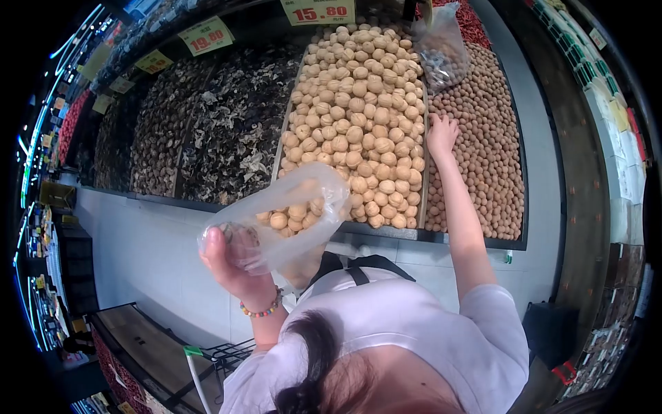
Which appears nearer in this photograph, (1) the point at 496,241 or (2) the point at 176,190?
(1) the point at 496,241

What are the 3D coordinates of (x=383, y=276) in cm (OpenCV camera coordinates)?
(11.2, 14.2, 46.6)

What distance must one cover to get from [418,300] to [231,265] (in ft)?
0.75

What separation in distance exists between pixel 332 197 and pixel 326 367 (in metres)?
0.26

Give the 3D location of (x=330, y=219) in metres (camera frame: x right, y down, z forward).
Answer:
(-0.006, 0.009, 0.332)

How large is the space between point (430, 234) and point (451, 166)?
0.624 feet

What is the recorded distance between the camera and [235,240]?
194 millimetres

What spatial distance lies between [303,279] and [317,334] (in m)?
0.21

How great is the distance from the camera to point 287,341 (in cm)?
21.9

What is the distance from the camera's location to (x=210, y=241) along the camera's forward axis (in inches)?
6.79

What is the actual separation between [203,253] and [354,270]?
0.36 meters

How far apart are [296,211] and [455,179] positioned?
13.20 inches

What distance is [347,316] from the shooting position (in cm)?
24.2

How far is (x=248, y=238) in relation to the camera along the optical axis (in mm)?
208

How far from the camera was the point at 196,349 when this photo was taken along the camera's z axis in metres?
0.53

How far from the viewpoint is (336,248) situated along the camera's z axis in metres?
1.37

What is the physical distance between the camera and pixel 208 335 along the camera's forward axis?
4.301ft

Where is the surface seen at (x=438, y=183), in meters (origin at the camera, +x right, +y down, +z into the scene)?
(0.263, -0.078, 0.487)

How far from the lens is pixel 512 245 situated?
0.47 m
